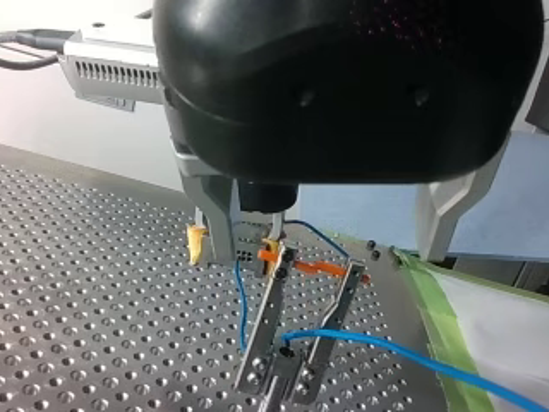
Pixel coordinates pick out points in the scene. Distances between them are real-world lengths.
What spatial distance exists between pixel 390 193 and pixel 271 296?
25.80 inches

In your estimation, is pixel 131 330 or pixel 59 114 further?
pixel 59 114

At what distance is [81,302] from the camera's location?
0.395 m

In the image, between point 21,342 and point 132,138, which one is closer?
point 21,342

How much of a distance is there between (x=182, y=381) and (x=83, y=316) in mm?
96

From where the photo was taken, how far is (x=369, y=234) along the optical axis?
2.332ft

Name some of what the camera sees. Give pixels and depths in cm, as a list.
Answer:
- green tape (436, 327): 51.1 cm

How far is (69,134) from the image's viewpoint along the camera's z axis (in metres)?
1.094

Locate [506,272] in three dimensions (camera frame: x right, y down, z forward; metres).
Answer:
(0.521, 0.148, 1.152)

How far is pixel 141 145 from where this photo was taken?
109.9 cm

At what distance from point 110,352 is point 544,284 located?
1.110 metres

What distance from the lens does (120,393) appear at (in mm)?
323

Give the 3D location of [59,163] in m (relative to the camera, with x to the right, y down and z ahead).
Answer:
(-0.258, -0.050, 0.639)

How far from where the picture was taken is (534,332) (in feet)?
1.881

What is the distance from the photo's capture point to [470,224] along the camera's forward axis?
741mm

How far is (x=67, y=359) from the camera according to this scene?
0.339 m

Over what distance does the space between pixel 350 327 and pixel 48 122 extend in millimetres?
860

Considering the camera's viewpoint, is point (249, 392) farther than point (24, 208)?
No
